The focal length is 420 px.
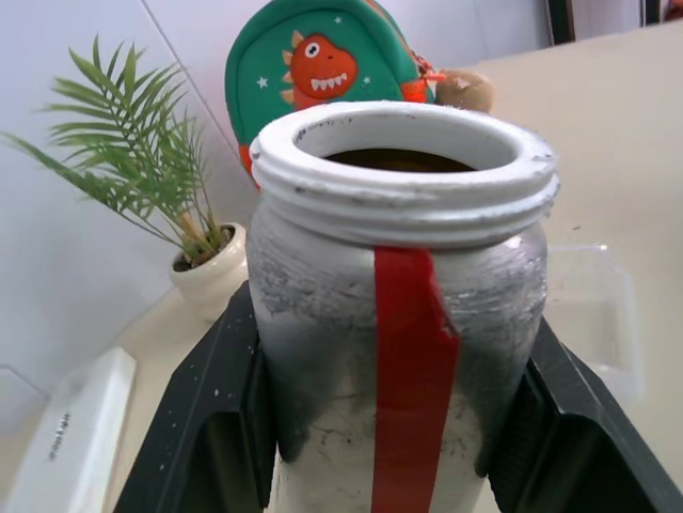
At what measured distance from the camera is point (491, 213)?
0.053 meters

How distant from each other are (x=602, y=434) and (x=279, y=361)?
0.151ft

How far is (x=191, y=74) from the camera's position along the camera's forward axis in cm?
60.2

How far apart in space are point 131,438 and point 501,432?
0.421 meters

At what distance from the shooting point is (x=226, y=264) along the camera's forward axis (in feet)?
1.460

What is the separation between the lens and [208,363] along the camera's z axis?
6.4cm

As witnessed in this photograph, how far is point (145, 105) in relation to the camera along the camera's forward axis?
1.309ft

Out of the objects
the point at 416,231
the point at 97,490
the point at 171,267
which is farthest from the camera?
the point at 171,267

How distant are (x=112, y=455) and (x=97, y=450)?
16mm

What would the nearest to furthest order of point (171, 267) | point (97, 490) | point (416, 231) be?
1. point (416, 231)
2. point (97, 490)
3. point (171, 267)

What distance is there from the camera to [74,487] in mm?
334

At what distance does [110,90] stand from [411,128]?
1.346 feet

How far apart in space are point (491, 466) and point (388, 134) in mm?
60

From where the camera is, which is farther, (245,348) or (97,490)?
(97,490)

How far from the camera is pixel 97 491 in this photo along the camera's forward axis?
34.5 centimetres

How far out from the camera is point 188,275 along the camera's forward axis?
0.440 meters

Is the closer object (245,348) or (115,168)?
(245,348)

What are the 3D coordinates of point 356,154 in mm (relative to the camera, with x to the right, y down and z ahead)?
(3, -18, 72)

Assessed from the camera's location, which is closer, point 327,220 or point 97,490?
point 327,220

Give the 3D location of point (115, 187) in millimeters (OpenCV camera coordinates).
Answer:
(-207, -63, 383)

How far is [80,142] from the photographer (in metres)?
0.373

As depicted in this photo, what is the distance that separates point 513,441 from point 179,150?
0.421 m

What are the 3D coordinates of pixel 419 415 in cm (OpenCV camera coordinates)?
(1.1, 2.2, 5.9)
